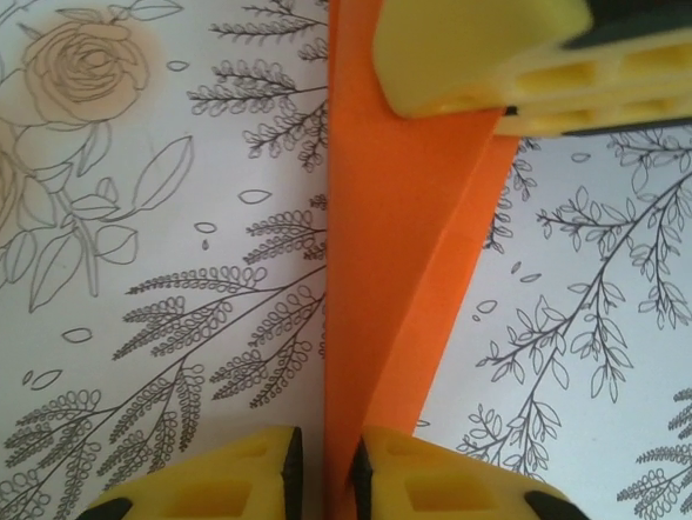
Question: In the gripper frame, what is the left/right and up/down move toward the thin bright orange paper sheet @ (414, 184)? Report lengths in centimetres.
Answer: Right: 1.5 centimetres; up: 5.1 centimetres

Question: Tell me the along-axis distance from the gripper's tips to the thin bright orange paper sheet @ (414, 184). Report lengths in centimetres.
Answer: 1.2 centimetres

